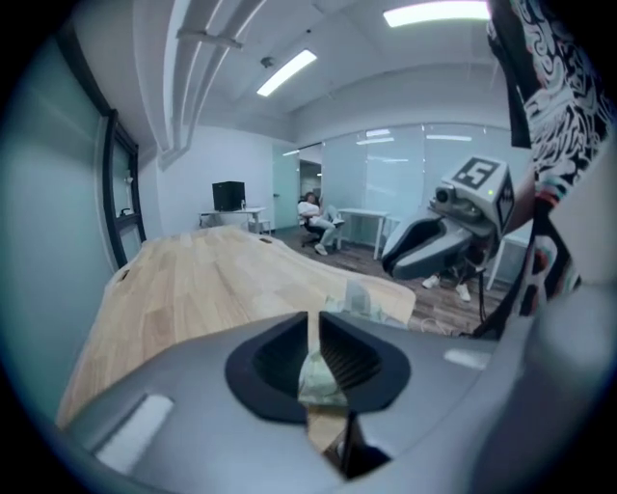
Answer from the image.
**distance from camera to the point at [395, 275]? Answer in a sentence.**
The range from the camera to the point at [395, 275] is 0.15 meters.

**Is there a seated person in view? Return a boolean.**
True

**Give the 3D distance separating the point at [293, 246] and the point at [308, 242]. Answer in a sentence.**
Between the point at [293, 246] and the point at [308, 242], the distance is 0.37 meters.

